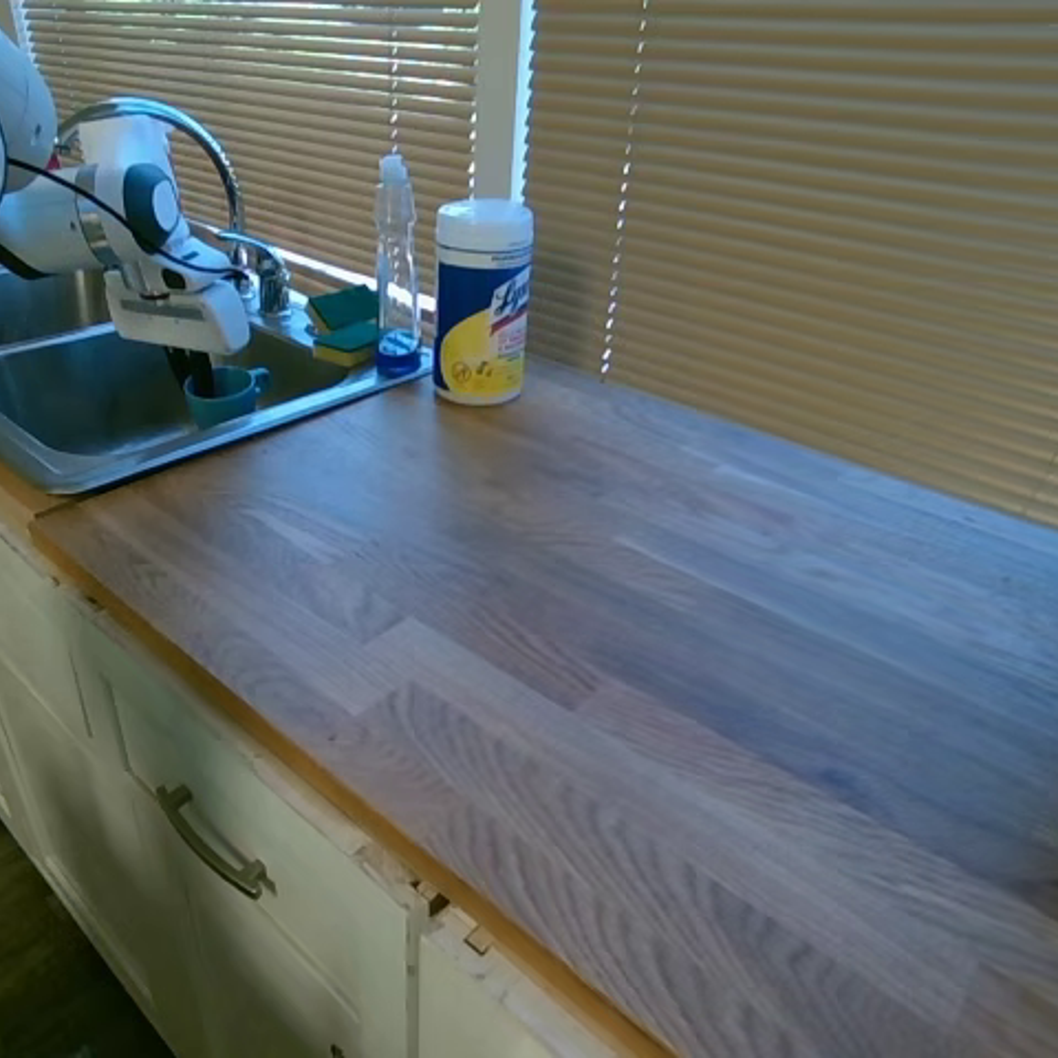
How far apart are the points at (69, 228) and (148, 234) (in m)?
0.072
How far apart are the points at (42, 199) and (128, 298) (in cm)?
20.8
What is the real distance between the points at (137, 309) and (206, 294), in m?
0.131
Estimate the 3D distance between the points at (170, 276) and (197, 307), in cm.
4.5
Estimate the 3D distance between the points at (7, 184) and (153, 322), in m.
0.367
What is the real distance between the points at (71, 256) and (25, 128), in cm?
24.7
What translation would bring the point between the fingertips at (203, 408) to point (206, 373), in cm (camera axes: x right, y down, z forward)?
1.1, -3.8, -3.4
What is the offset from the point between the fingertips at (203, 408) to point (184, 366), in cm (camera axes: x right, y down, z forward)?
-1.4, -4.5, -4.0
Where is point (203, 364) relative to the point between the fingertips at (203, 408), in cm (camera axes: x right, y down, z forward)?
1.1, -4.7, -4.3
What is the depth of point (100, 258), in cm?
84.5
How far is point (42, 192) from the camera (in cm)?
80.8
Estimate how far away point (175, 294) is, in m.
0.940
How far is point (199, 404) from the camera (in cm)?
106.0
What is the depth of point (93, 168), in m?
0.811
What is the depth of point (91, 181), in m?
0.804
